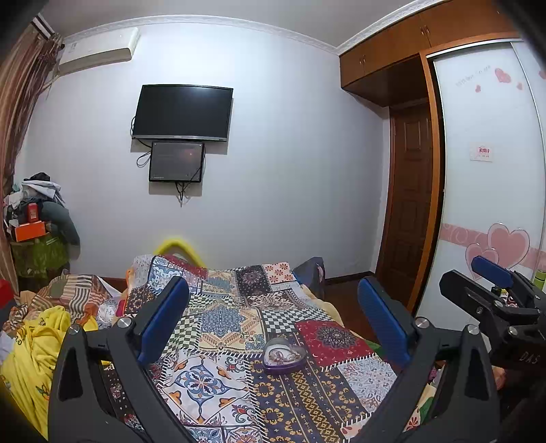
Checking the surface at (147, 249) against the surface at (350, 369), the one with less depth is the surface at (350, 369).
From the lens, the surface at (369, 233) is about 2.19 meters away.
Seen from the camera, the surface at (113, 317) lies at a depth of 0.53 meters.
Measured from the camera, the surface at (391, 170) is 2.00 meters away.
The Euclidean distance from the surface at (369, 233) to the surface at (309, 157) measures 1.11 meters.
